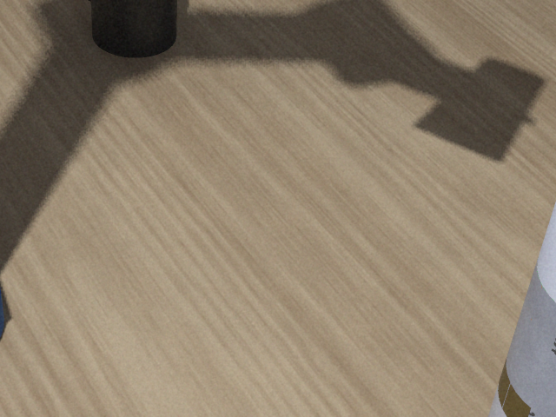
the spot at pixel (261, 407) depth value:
78 cm
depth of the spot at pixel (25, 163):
96 cm
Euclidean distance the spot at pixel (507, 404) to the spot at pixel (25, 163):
46 cm
